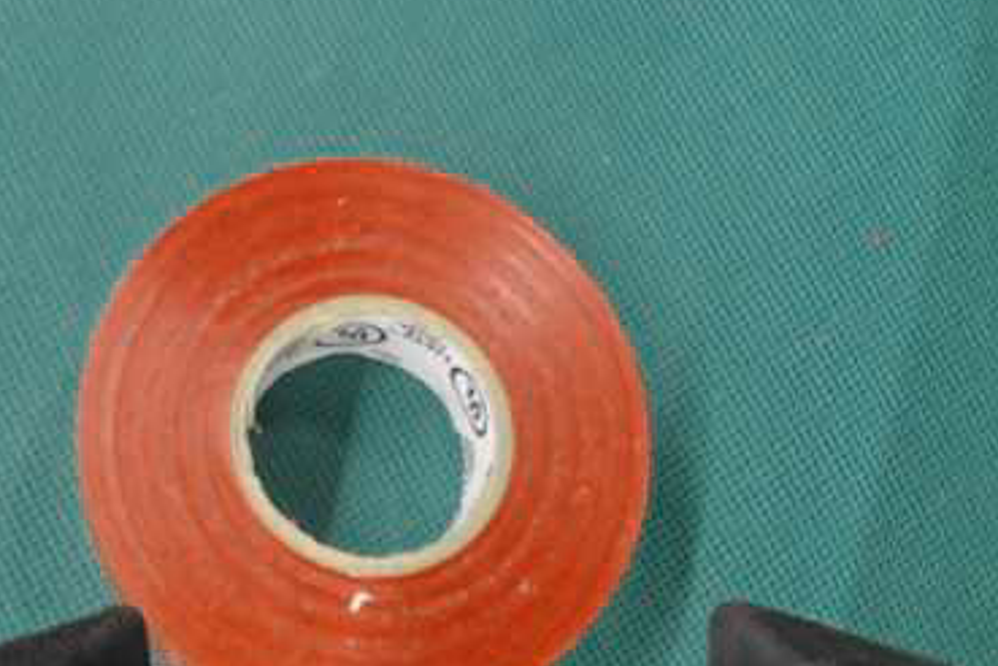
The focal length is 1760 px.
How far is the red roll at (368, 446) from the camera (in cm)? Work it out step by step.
Real size ≈ 7.3 cm
Endpoints: (79, 446), (647, 446)
Size in pixels = 647 - 79 = 568 px
Distance = focal length · real size / size in pixels = 1760 · 7.3 / 568 = 22.6 cm
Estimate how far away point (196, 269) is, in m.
0.223
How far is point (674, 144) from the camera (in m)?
0.260
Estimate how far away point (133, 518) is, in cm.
21.7
